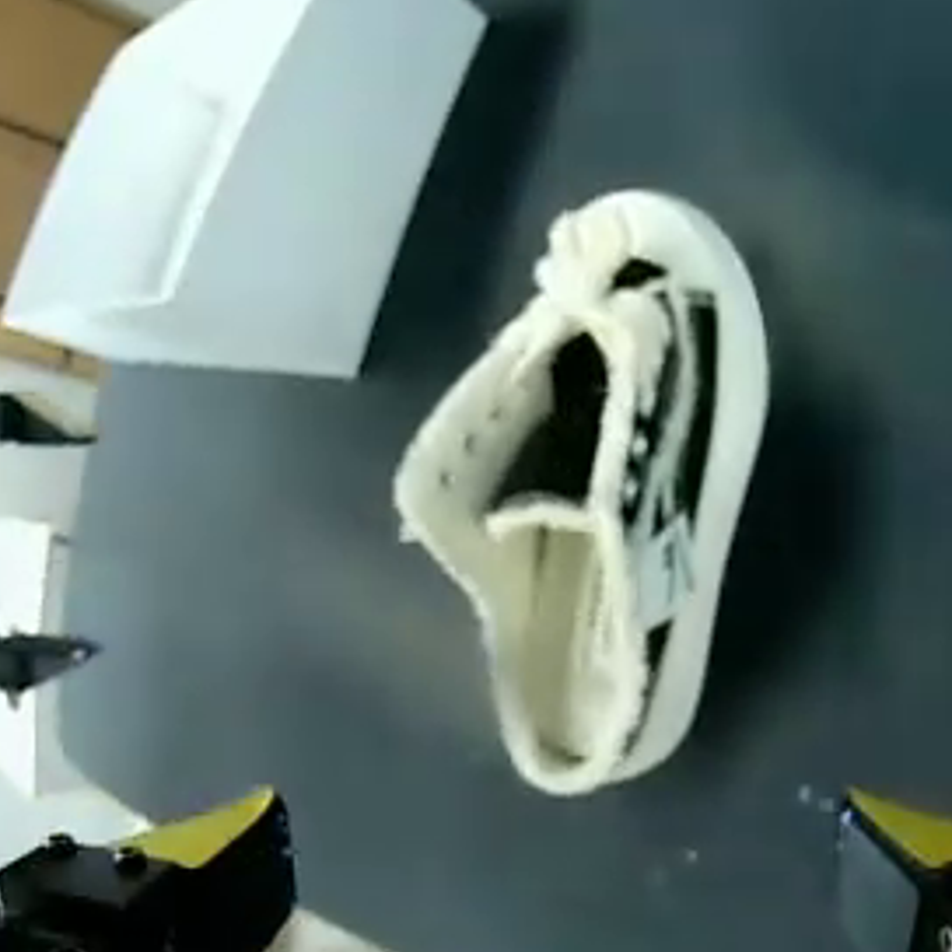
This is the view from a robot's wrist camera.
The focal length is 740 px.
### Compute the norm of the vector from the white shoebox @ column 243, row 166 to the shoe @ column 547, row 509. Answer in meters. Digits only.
0.262

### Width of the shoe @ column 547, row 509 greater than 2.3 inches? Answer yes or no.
yes

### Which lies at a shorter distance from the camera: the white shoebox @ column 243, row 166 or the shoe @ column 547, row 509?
shoe

